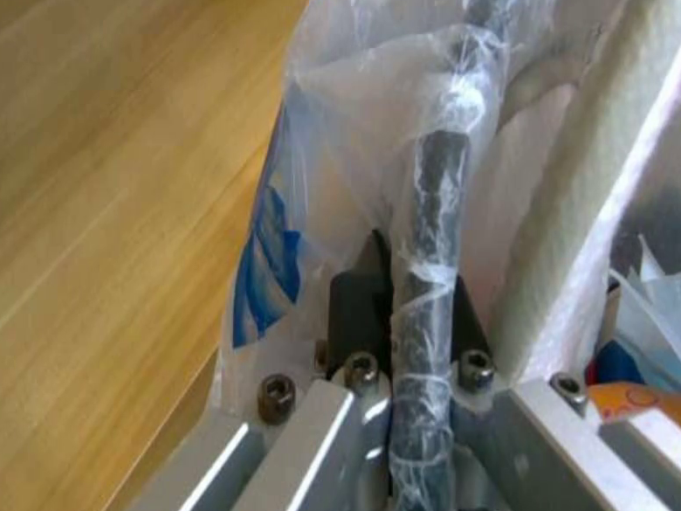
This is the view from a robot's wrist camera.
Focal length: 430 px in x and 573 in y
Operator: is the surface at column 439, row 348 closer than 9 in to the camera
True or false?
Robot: true
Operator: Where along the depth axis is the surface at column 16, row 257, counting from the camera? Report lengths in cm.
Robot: Roughly 31.6 cm from the viewpoint.
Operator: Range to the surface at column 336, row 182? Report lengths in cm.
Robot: The camera is 13.1 cm from the surface at column 336, row 182.
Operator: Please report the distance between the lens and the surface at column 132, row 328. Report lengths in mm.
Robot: About 305 mm.
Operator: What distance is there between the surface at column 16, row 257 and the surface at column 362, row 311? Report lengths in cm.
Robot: Close to 31.6 cm.
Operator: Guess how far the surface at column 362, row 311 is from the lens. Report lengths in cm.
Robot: It's 11.3 cm away.
